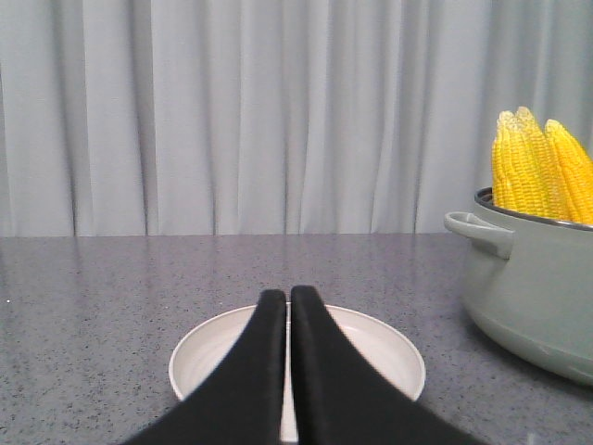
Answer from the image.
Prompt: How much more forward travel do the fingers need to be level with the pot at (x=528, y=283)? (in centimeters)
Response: 22 cm in the pointing direction.

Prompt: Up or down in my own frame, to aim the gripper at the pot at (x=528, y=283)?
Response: To aim directly at the pot at (x=528, y=283), the end effector must shift, in its own frame, down.

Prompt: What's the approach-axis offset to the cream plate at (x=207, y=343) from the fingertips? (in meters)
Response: 0.23 m more.

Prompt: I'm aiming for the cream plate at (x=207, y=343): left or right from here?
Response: Confirmed: left.

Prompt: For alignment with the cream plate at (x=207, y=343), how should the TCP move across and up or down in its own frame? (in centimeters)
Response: It's 6 cm to the left and 19 cm down.

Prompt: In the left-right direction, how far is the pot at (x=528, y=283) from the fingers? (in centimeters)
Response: That's 20 cm to the right.

